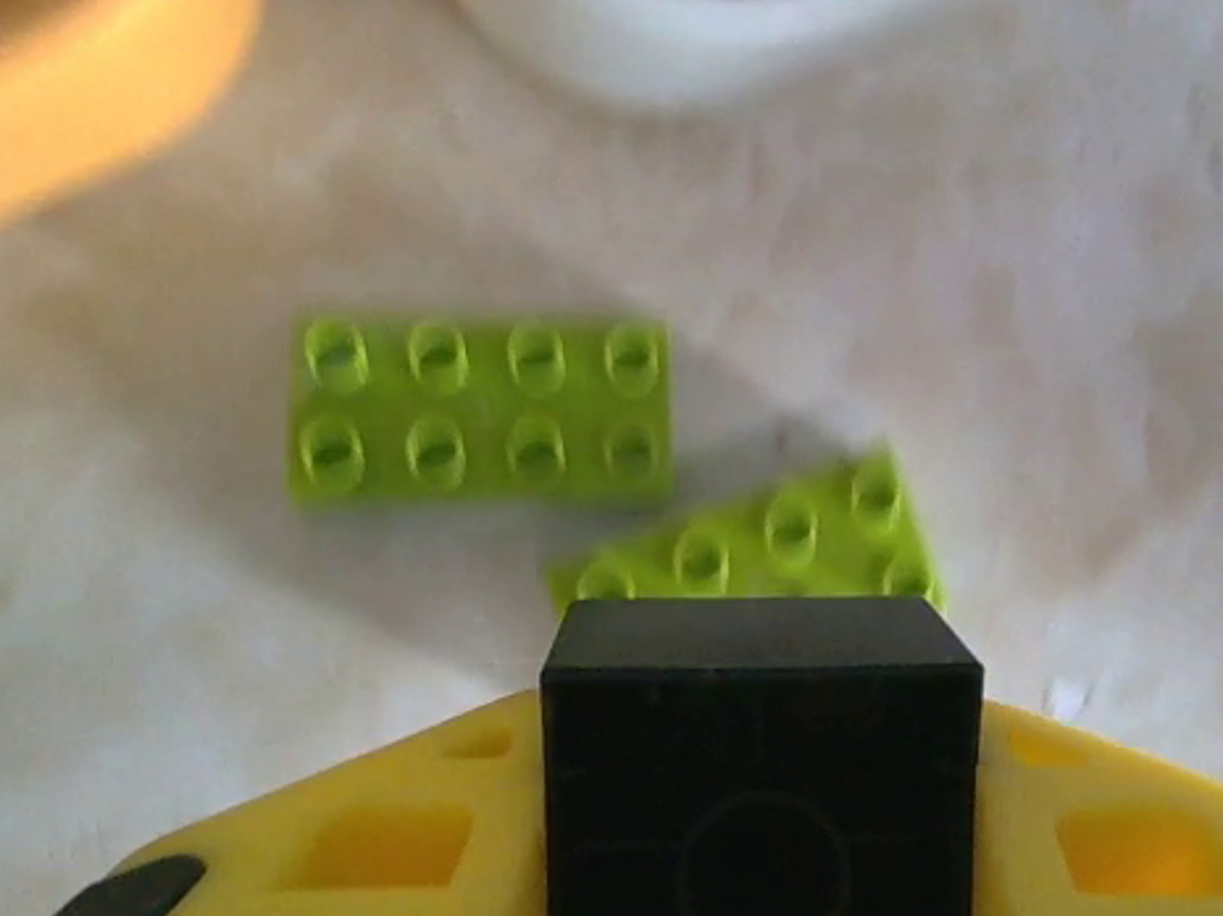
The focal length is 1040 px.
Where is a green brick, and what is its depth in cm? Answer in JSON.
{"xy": [408, 409], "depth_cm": 17.0}
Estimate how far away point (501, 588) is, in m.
0.181
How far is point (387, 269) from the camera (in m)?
0.184
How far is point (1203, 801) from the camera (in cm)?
7.1
